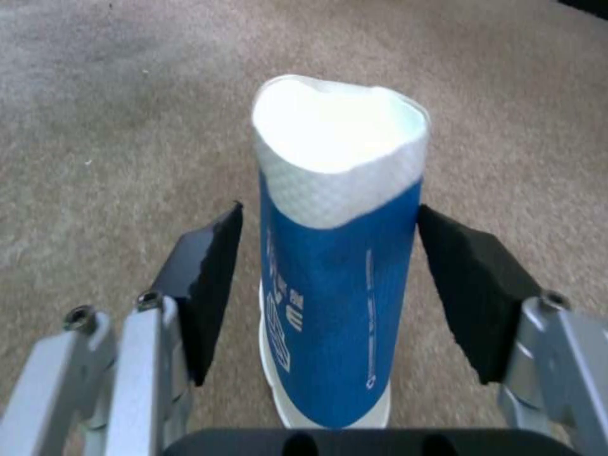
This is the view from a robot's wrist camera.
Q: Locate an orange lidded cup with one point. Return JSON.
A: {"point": null}
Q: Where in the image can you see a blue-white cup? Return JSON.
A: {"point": [336, 254]}
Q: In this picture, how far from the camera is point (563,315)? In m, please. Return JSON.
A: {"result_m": 0.073}
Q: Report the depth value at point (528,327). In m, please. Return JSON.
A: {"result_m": 0.078}
